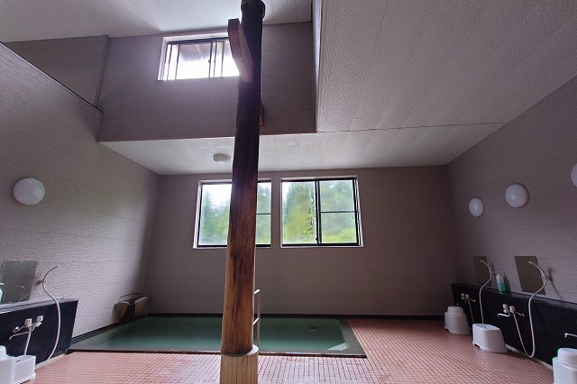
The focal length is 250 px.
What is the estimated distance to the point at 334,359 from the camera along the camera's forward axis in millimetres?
2201

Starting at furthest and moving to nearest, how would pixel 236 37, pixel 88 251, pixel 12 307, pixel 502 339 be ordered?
pixel 88 251 > pixel 502 339 > pixel 12 307 > pixel 236 37

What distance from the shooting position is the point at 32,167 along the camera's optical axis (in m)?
2.25

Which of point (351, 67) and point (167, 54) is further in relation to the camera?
point (167, 54)

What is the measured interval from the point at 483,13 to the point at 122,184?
13.2 ft

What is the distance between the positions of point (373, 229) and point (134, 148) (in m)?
3.50

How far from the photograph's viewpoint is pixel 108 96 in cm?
319

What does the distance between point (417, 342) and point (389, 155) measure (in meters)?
2.28

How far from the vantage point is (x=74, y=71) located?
333 centimetres

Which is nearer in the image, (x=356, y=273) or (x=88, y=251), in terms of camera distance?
(x=88, y=251)

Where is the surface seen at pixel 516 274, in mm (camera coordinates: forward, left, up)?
(2533, -2306, -836)

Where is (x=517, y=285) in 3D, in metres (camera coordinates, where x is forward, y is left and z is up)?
(2.51, -2.31, -0.94)

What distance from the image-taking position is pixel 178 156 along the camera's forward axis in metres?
3.47

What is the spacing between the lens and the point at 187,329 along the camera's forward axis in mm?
3289

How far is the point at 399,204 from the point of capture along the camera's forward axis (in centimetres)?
385

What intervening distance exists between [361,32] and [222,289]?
3.65m

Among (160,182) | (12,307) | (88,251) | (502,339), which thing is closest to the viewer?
(12,307)

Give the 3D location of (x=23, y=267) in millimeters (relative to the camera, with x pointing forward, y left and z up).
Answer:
(2168, 2294, -653)

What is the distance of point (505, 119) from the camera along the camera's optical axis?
8.30 ft

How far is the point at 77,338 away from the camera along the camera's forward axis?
2.67m

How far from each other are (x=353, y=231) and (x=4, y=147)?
3.98 meters

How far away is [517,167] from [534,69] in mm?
1018

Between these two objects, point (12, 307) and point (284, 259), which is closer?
point (12, 307)
